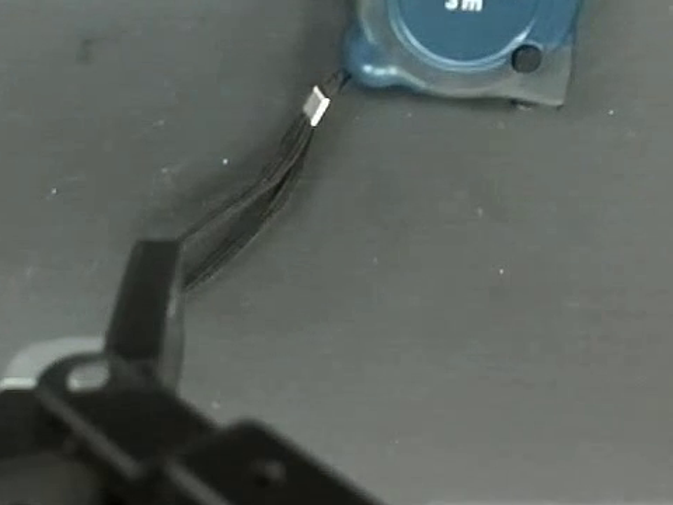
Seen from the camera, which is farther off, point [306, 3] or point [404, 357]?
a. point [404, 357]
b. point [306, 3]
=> a
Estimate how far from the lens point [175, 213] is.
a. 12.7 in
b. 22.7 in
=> a
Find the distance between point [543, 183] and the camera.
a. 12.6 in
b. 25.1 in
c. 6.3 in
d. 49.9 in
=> a
